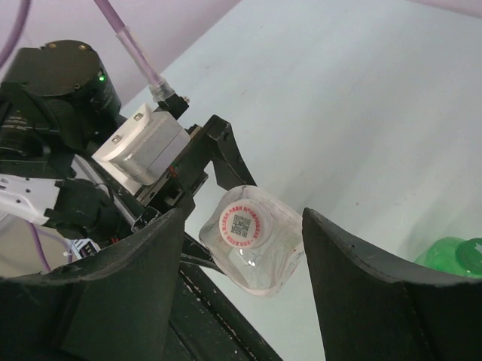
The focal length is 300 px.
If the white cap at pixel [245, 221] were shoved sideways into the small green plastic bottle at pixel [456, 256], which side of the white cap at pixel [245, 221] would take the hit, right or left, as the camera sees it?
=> Right
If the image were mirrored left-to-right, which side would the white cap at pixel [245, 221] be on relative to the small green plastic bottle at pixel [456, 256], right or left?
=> Right
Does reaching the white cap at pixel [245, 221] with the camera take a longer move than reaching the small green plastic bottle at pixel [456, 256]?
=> No
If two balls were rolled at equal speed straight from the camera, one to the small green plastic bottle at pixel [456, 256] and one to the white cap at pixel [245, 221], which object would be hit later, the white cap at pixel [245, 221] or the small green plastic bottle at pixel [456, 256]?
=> The small green plastic bottle
